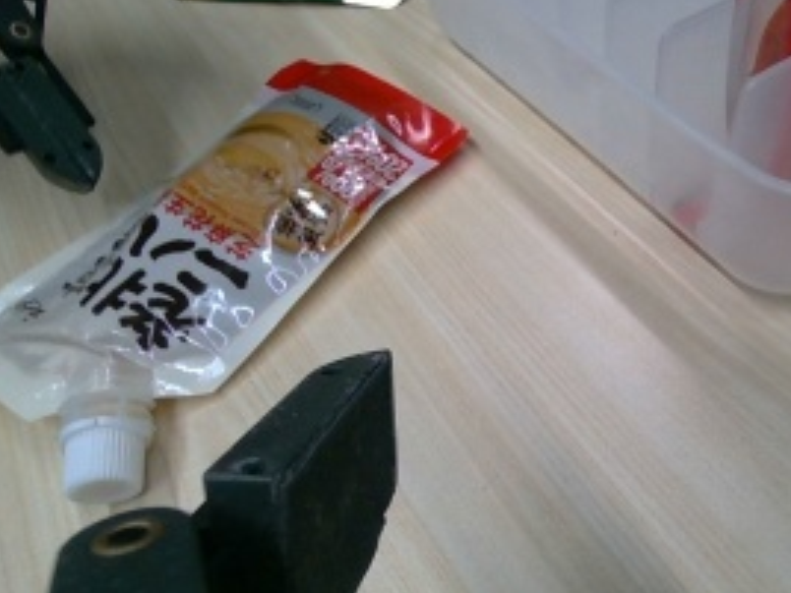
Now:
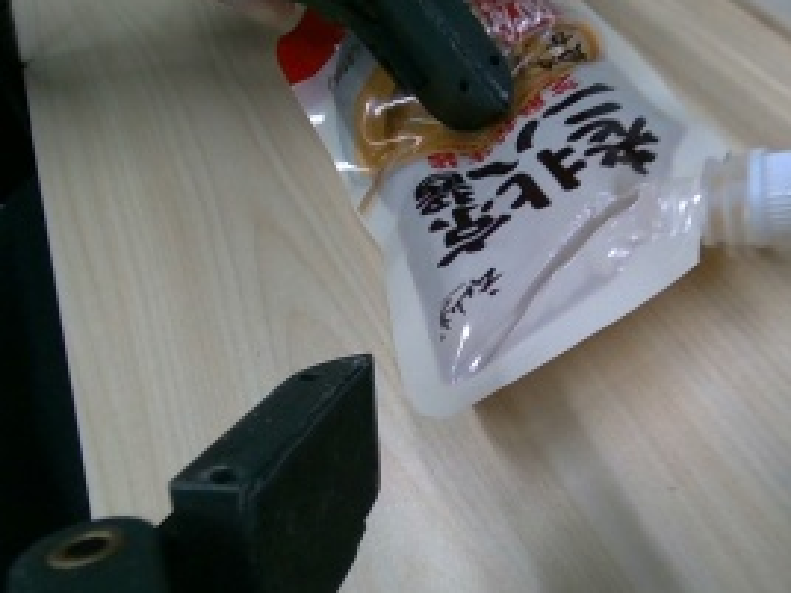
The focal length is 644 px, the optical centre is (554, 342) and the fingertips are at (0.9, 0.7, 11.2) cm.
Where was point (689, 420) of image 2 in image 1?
[492, 428]
